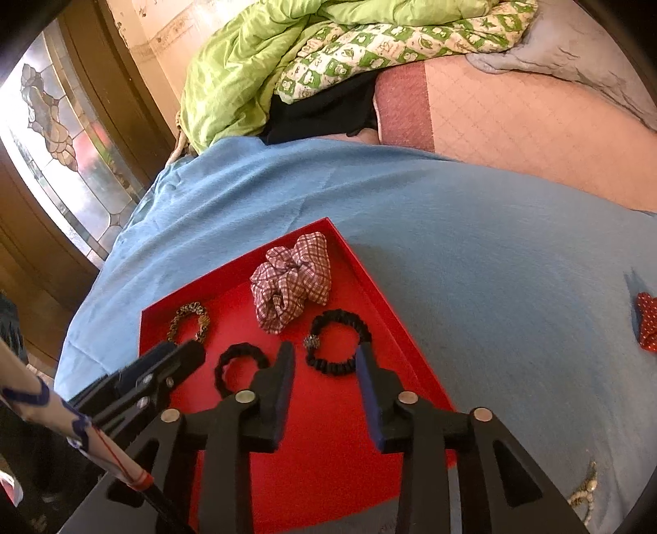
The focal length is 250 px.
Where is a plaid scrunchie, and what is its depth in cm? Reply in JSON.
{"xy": [292, 280], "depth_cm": 21.2}
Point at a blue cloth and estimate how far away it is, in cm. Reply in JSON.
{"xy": [472, 247], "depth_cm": 22.7}
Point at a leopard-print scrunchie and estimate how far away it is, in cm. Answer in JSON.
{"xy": [190, 321], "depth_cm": 24.7}
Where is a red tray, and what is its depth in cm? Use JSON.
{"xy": [379, 298], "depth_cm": 18.8}
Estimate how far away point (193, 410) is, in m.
0.189
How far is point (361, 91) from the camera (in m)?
0.365
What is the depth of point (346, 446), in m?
0.152
